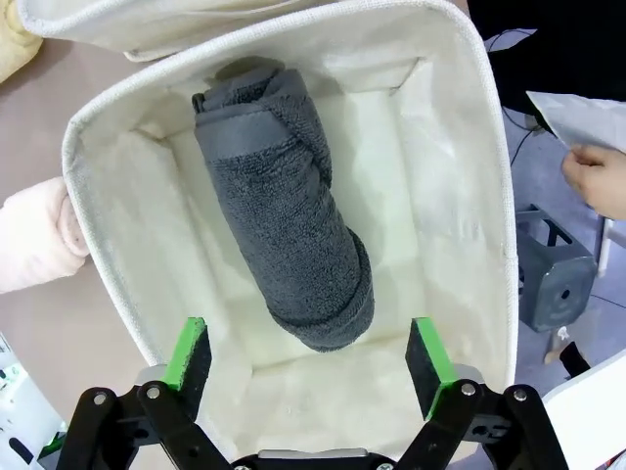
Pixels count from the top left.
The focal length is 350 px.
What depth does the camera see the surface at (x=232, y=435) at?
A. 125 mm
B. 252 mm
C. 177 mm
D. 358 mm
B
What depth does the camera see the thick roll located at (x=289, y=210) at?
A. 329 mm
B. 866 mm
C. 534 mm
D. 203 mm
D
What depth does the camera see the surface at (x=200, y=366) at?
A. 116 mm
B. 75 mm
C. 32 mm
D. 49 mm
A
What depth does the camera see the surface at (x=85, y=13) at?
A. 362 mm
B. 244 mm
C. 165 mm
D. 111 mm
D
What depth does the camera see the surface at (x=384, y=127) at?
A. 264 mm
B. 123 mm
A
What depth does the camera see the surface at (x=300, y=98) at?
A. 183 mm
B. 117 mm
A
